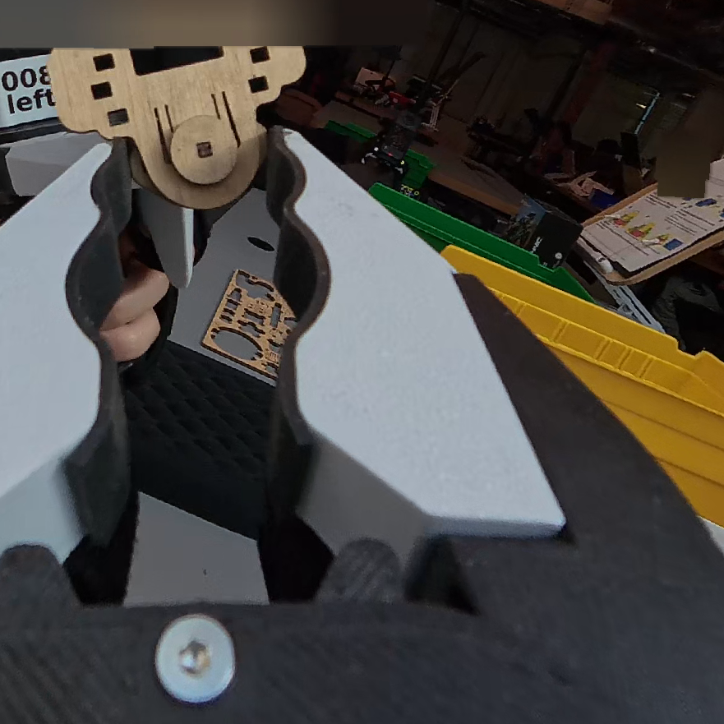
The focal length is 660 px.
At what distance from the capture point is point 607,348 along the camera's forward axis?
76.0 cm

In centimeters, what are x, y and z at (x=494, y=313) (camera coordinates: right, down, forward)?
(1.6, -0.8, 9.5)

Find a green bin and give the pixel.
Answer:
[408,202]

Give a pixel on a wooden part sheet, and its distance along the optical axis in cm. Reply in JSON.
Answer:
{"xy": [251, 326], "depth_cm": 56.2}

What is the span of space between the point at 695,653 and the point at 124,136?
0.373ft

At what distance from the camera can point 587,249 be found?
134.1 centimetres

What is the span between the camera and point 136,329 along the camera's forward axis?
263 mm

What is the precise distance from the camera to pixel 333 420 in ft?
0.256

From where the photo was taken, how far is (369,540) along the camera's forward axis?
0.076m

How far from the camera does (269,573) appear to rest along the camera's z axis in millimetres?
341

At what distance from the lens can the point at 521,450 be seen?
0.080 meters

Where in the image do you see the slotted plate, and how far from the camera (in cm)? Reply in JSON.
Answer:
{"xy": [169, 91], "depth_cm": 12.3}

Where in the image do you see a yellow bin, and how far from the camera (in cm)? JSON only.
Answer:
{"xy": [657, 390], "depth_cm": 55.0}

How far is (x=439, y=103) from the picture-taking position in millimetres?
4691

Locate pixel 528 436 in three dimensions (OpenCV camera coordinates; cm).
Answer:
(1.7, 0.6, 8.1)
